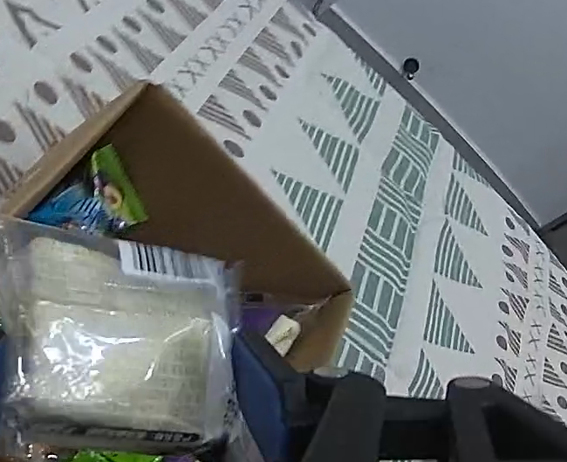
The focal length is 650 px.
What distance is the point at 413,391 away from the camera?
0.477m

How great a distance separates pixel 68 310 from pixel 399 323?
1.304ft

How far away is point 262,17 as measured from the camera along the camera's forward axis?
596 mm

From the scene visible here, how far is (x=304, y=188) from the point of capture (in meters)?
0.511

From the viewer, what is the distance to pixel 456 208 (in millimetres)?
656

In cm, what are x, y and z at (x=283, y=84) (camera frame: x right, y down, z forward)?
(0.3, -12.8, 56.4)

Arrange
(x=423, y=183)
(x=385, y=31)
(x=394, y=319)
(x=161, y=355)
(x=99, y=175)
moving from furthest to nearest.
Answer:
(x=385, y=31) → (x=423, y=183) → (x=394, y=319) → (x=99, y=175) → (x=161, y=355)

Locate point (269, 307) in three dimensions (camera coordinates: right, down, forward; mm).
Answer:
(-7, 38, 319)

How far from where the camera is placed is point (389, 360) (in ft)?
1.563

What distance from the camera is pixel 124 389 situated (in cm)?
13.5

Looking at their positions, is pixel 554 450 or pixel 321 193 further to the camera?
pixel 321 193

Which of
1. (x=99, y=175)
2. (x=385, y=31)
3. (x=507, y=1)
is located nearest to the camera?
(x=99, y=175)

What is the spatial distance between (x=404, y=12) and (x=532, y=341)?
1.126m

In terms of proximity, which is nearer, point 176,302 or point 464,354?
point 176,302

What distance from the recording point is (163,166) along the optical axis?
0.316 metres

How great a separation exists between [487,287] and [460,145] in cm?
114.4

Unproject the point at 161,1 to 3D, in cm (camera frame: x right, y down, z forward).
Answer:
(-9.8, -19.3, 51.7)

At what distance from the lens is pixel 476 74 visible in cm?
160.1

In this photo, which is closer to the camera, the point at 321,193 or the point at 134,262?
the point at 134,262

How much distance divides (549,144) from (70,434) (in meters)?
1.736

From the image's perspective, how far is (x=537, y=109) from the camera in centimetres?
160.7
